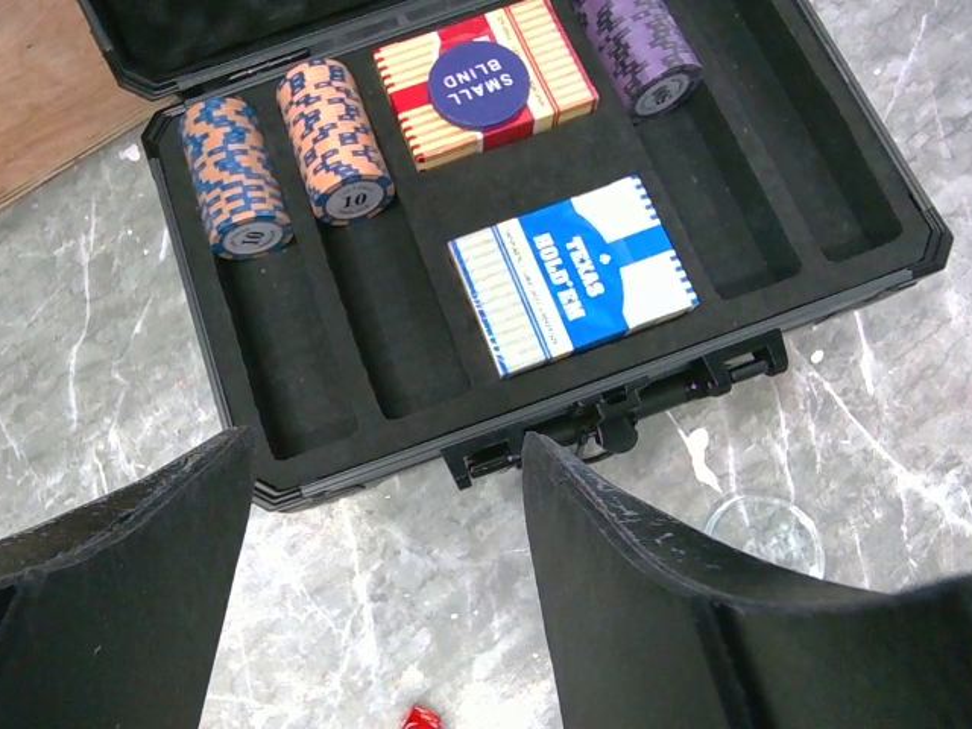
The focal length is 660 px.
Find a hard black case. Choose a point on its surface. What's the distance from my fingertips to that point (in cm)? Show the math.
Where the fingertips would meet: pixel (386, 445), depth ≈ 14.9 cm
Hard black case: pixel (336, 325), depth ≈ 29.4 cm
Forward = object depth - fingertip depth = 29.4 - 14.9 = 14.5 cm
Right of the fingertips ≈ -2.8 cm
Down from the fingertips ≈ -3.7 cm
Straight-line distance = √(forward² + right² + down²) = √(14.5² + (-2.8)² + (-3.7)²) = 15.2 cm
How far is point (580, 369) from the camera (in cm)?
28.1
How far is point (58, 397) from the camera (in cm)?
35.9
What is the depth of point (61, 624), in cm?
6.8
